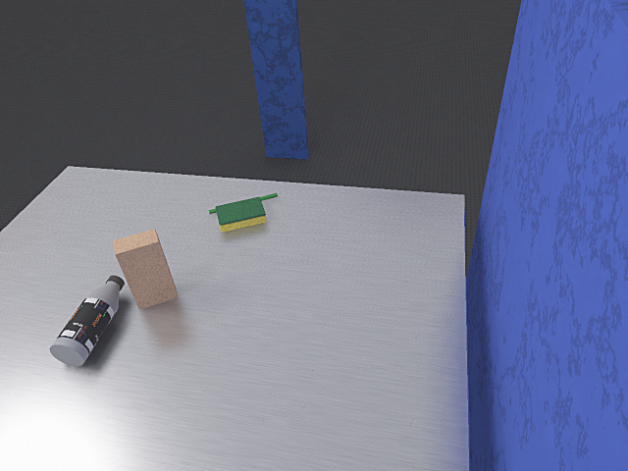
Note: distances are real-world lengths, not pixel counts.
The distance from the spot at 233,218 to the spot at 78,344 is 39 cm.
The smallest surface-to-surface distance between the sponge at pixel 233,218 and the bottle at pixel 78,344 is 22 cm.
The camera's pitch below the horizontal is 41°.
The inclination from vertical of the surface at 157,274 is 0°.
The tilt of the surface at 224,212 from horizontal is 0°.
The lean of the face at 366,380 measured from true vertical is 90°.
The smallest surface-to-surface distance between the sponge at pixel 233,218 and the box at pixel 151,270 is 16 cm.
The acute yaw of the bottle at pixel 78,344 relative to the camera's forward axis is 14°.
